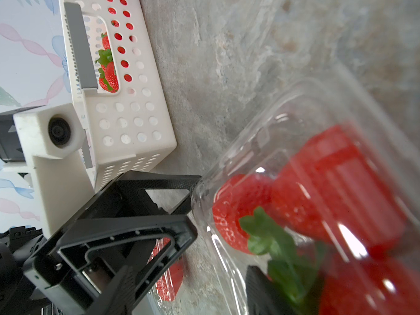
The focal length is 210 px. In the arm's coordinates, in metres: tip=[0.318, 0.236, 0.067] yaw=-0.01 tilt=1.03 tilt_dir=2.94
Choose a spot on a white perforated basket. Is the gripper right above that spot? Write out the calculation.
White perforated basket: pixel (122, 116)
Going straight down, the gripper lands at: (238, 254)
Error right in the image ≈ -0.138 m
Error up in the image ≈ 0.056 m
Image right, in the arm's axes = (cos(yaw), sin(yaw)) = (cos(-0.01), sin(-0.01)) = (1.000, -0.010)
Image up, in the arm's axes = (-sin(yaw), cos(yaw)) = (0.010, 1.000)
Move = error right × image right + error up × image up = -0.138 × (1.000, -0.010) + 0.056 × (0.010, 1.000) = (-0.137, 0.057) m
Goal = tip + move = (0.318, 0.236) + (-0.137, 0.057) = (0.181, 0.293) m
Distance to move = √((-0.137)² + 0.057²) = 0.148 m
Lined up (within 0.02 m)? 0.148 ≥ 0.02, so no
